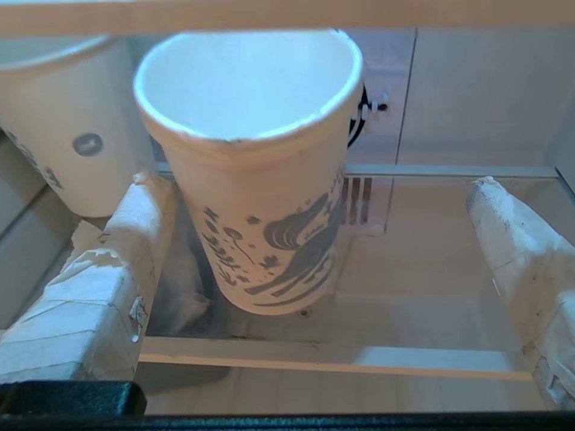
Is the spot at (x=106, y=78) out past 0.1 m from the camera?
Yes.

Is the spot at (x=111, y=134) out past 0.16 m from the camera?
Yes.

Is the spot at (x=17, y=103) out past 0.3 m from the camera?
No.

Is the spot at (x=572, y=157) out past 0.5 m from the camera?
No.

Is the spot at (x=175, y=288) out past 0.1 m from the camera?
Yes.

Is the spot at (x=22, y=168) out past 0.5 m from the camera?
No.

